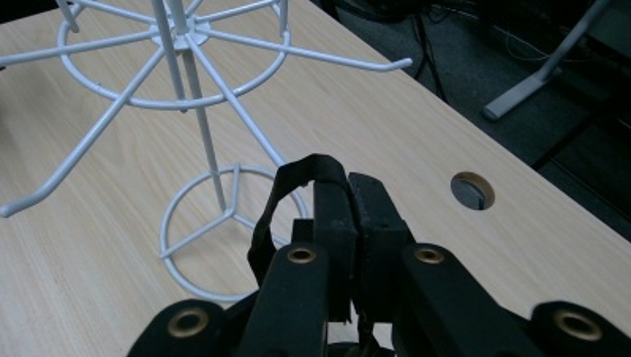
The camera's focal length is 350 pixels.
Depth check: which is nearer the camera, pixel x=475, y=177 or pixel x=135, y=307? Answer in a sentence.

It's pixel x=135, y=307.

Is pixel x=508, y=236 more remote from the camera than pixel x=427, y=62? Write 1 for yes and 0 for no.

0

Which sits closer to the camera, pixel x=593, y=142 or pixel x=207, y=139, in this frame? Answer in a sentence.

The nearer one is pixel x=207, y=139.

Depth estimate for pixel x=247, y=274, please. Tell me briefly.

Close to 30.5 cm.

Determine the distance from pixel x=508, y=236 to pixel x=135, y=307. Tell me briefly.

Close to 35.8 cm.

